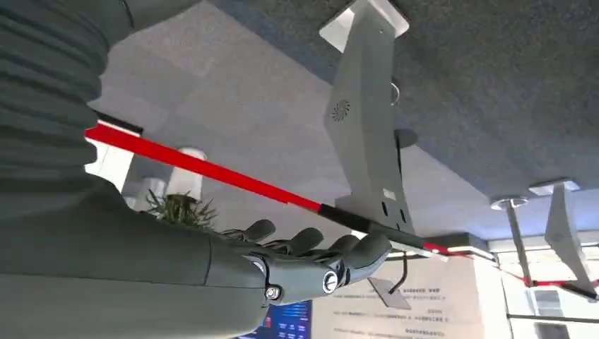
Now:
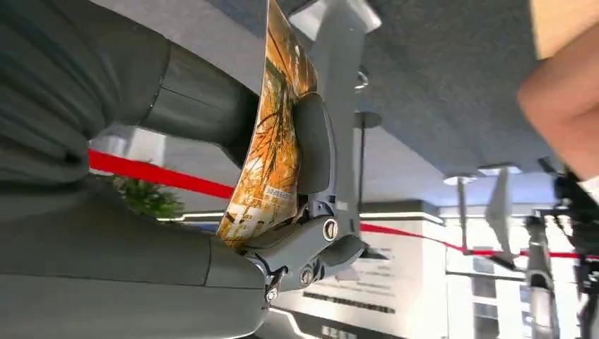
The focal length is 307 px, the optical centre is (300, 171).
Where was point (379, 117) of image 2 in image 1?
[414, 134]
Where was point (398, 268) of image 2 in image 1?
[451, 310]
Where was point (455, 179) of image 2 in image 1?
[504, 202]
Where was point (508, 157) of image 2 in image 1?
[562, 170]
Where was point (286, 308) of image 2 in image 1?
out of view
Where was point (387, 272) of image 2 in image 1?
[439, 316]
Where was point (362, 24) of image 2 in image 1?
[391, 27]
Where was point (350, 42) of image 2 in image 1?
[380, 44]
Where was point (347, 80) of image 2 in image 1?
[381, 77]
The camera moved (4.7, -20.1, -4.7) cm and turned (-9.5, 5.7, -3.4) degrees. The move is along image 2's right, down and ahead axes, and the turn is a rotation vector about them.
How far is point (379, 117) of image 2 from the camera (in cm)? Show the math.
Match in image 1: (414, 134)
Lens distortion: small
With the camera's turn undone = (414, 134) rotated by (9.5, -5.7, 3.4) degrees = (387, 89)
Disparity in y = 89 - 117 = -28 px
Pixels from centre = 89 - 171 = -82 px
Depth = (focal length × move down - pixels from centre × move ahead) / disparity = (307 × (-20.1) - (-82) × (-4.7)) / (-28) = (-6170.7 - 385.4) / (-28) = -6556.1 / (-28) = 234.1 cm
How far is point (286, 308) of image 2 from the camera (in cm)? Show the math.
Match in image 1: out of view, so can't triangulate
Depth by eye ≈ 635.1 cm
